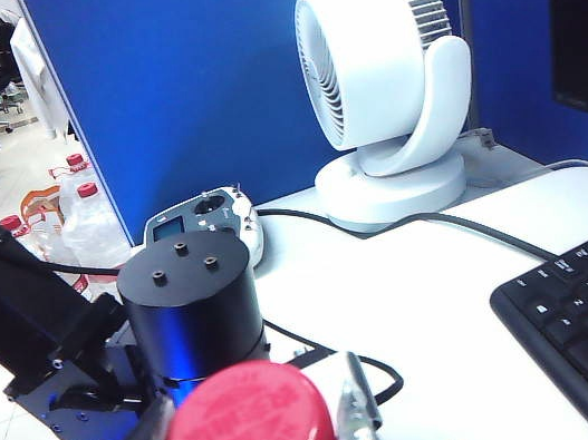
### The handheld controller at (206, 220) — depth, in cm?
68.2

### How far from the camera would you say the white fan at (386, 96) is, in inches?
22.0

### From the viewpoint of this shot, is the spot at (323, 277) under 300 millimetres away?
no

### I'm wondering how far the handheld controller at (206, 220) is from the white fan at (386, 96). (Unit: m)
0.287

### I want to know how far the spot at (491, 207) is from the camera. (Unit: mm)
551

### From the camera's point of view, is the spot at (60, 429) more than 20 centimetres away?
yes

